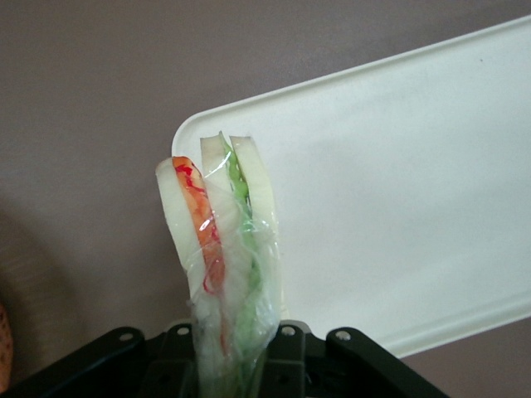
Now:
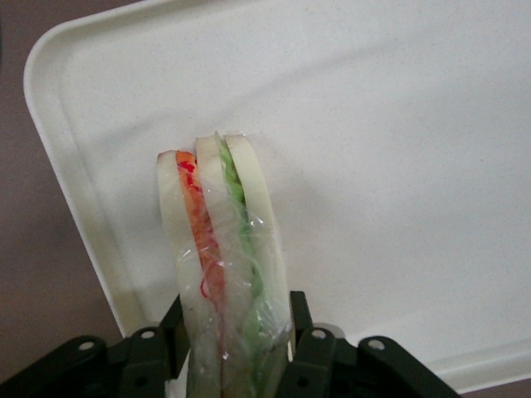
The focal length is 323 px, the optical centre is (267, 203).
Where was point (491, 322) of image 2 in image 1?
[467, 288]
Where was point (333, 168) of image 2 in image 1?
[356, 189]
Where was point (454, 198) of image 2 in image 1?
[434, 204]
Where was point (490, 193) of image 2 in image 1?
[456, 200]
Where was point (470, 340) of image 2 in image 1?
[455, 302]
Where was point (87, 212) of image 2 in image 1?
hidden
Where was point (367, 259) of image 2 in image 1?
[382, 248]
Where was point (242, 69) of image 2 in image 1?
[299, 131]
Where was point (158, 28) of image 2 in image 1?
[249, 109]
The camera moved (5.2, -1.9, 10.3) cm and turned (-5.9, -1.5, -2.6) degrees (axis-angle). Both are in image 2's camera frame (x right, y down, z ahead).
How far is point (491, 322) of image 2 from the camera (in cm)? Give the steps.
In image 1: (467, 288)
Lens distortion: small
Without the rotation = (467, 288) rotated by (5.9, 1.5, 2.6) degrees = (471, 263)
Parallax in y = 263 - 322 = -59 px
Pixels from centre = 263 - 203 = 60 px
Depth = (focal length · move down - pixels from centre · move ahead) / parallax = (323 · (-1.9) - 60 · 10.3) / (-59) = (-613.7 - 618) / (-59) = -1231.7 / (-59) = 20.9 cm
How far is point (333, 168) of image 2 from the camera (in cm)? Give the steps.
In image 1: (356, 189)
Lens distortion: small
Without the rotation = (356, 189) rotated by (5.9, 1.5, 2.6) degrees = (367, 160)
Parallax in x = 367 - 333 = 34 px
Pixels from centre = 367 - 267 = 100 px
Depth = (focal length · move right - pixels from centre · move ahead) / parallax = (323 · 5.2 - 100 · 10.3) / 34 = (1679.6 - 1030) / 34 = 649.6 / 34 = 19.1 cm
